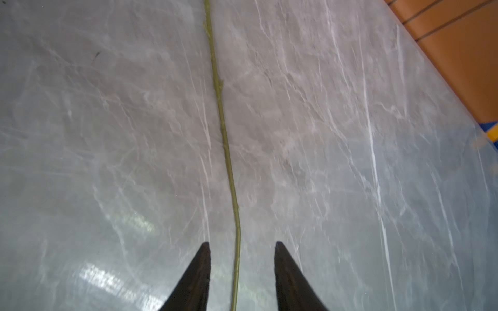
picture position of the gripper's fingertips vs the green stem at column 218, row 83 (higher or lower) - lower
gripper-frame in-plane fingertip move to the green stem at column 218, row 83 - left: 0.8 in, up: 2.7 in
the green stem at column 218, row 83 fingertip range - 5.2 in
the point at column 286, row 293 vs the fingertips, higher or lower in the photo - lower
